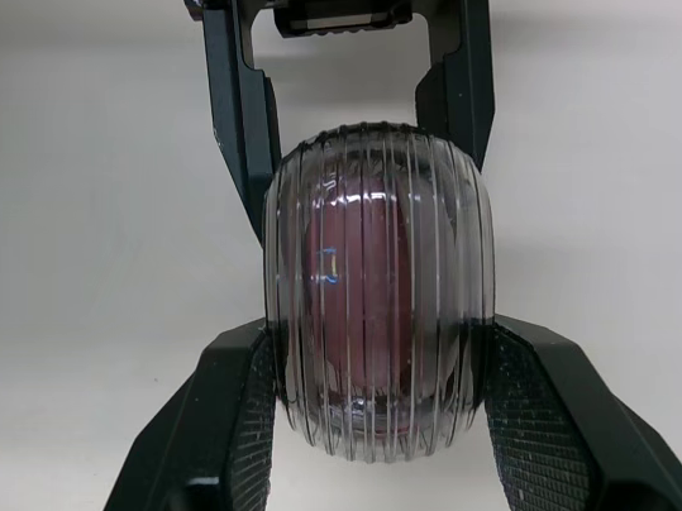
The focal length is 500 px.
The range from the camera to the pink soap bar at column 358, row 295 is 8.1 cm.
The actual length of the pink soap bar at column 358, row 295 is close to 3.6 cm.
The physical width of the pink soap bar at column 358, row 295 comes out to 1.7 cm.
